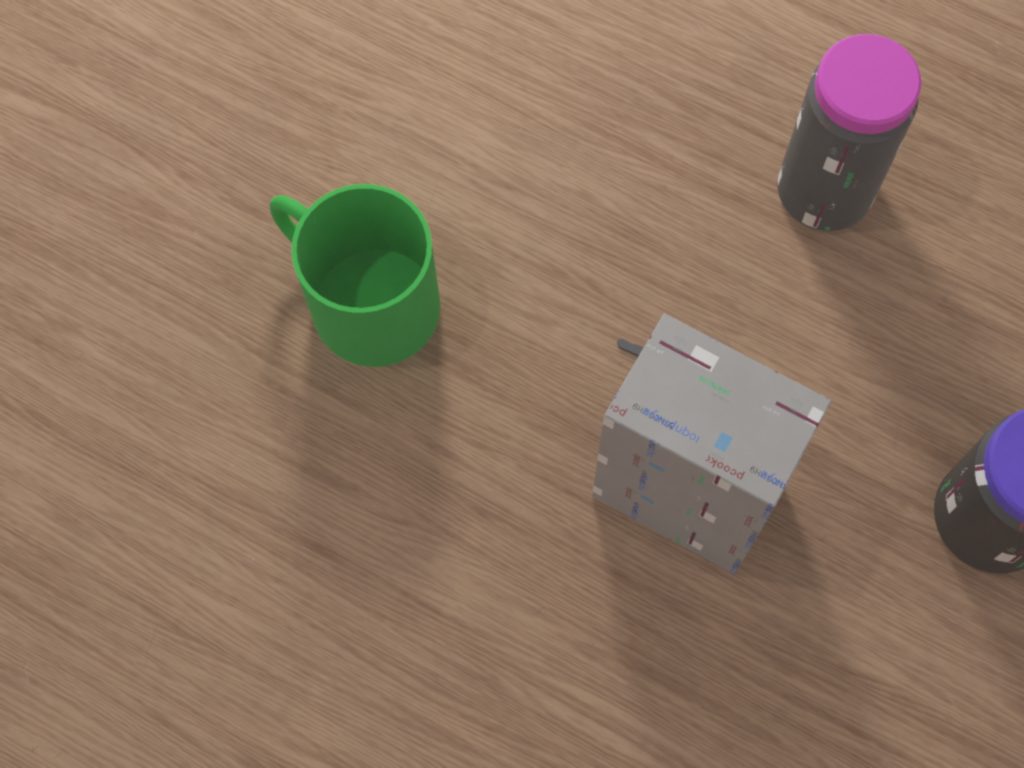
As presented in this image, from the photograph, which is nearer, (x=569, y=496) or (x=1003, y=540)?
(x=1003, y=540)

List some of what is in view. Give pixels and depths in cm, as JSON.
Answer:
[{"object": "box", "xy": [703, 442], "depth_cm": 81.6}]

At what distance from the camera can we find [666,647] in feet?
3.11

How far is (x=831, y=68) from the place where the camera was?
90.9 centimetres

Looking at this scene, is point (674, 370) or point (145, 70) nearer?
point (674, 370)

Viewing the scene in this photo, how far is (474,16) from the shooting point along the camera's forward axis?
1.09 m

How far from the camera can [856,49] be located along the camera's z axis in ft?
2.99

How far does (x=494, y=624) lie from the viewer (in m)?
0.95

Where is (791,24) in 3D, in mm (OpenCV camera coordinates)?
(196, -253, 1090)

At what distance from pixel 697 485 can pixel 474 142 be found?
336mm

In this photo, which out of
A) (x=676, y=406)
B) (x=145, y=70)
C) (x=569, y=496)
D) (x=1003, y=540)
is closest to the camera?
(x=676, y=406)

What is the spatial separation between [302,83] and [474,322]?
0.708 feet

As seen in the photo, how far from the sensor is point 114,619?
95.7cm

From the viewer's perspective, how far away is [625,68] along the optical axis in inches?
42.50

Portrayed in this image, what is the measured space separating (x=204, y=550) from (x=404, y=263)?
0.23 metres

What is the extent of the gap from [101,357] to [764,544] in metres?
0.44

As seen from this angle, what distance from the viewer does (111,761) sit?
3.048 ft

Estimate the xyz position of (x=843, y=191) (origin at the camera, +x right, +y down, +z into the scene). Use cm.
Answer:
(20.8, -12.1, 97.5)
